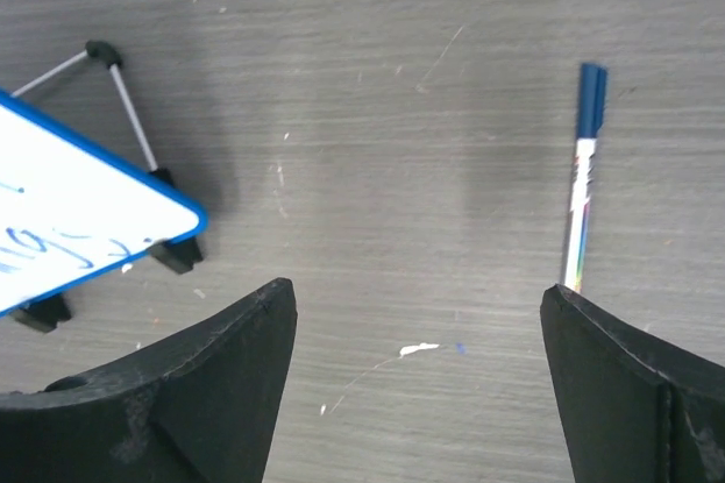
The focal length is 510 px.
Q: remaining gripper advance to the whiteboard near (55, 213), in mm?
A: 116 mm in the pointing direction.
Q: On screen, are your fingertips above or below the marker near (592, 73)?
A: The fingertips appear below the marker near (592, 73) in the picture.
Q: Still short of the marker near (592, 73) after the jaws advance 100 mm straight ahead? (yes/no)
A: yes
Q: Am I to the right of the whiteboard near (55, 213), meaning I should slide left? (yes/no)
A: yes
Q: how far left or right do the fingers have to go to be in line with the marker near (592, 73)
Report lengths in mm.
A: About 95 mm right.
